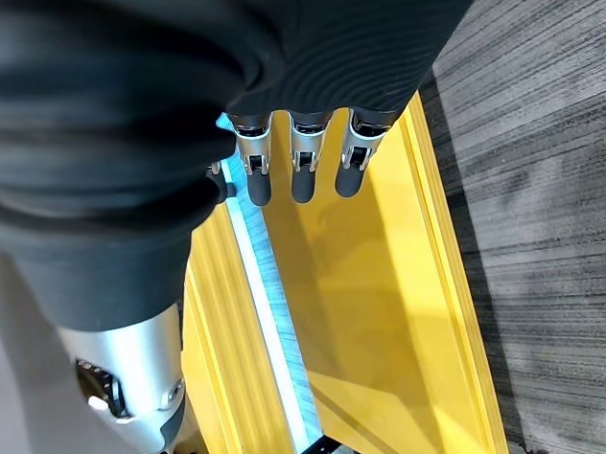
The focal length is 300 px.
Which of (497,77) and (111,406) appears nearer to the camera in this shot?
(111,406)

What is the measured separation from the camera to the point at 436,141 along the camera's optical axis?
534 mm

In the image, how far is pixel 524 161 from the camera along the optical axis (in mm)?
447

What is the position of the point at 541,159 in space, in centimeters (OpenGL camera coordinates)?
(32.3, 9.1, -43.4)

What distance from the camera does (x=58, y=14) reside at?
3.4cm

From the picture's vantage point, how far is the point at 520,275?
480mm

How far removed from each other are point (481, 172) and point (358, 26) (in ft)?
1.67

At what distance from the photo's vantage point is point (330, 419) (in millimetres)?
686

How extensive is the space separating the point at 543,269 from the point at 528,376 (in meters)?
0.19

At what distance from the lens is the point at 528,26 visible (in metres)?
0.41

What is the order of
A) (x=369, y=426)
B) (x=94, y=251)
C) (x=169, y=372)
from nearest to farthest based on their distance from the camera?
(x=94, y=251) → (x=169, y=372) → (x=369, y=426)

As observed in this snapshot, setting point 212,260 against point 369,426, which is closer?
point 212,260

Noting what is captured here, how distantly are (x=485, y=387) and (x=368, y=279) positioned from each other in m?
0.21

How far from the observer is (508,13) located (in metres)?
0.43

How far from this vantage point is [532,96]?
42.7 centimetres

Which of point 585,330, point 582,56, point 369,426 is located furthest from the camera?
point 369,426

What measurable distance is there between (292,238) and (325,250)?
0.10m

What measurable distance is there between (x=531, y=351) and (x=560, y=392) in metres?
0.07

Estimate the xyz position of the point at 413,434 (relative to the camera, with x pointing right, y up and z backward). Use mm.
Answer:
(181, -340, -491)

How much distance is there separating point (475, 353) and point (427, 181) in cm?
23.3

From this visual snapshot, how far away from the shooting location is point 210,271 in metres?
0.20

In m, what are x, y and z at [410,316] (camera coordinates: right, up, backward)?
(0.157, -0.132, -0.446)

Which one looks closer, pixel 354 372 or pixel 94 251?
pixel 94 251
